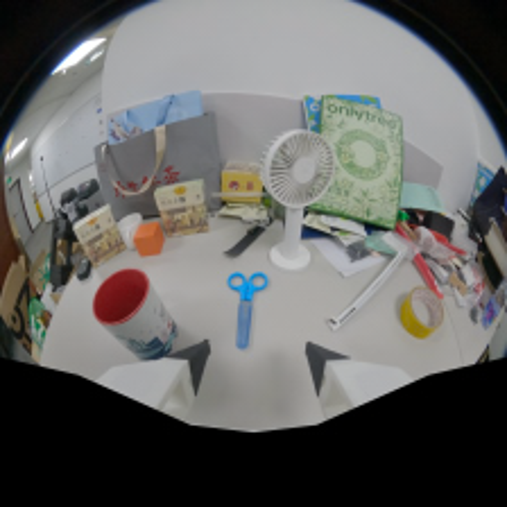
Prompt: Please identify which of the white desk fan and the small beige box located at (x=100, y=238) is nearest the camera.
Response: The white desk fan

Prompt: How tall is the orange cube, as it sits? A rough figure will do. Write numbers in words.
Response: Forty-nine millimetres

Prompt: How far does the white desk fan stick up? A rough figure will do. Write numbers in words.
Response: Two hundred six millimetres

